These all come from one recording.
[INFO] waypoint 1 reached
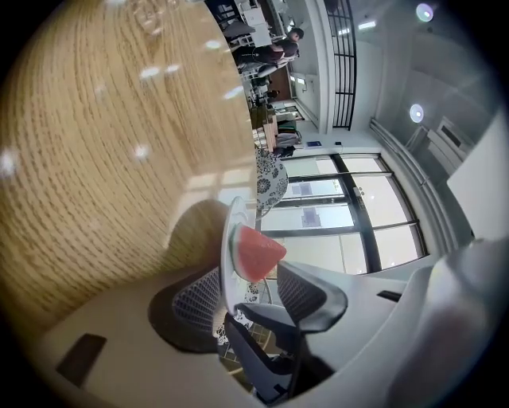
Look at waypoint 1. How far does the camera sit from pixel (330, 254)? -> About 2.00 m.
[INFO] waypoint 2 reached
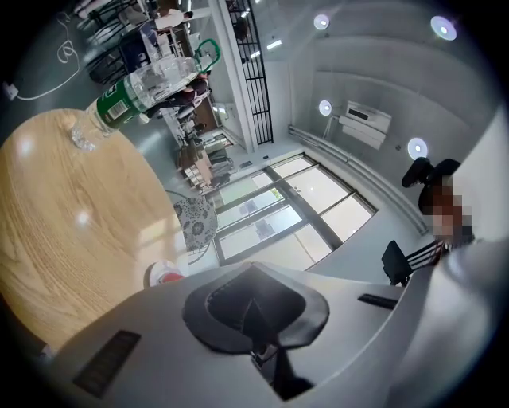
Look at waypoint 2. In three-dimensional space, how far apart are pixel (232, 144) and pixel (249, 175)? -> About 2.19 m.
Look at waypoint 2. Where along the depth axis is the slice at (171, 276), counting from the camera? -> About 0.25 m.
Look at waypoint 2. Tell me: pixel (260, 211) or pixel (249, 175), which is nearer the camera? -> Pixel (260, 211).
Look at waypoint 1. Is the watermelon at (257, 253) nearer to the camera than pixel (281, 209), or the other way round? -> The watermelon at (257, 253).
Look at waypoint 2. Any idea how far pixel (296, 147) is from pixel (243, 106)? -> About 2.37 m.
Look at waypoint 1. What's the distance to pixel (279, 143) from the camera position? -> About 3.21 m.
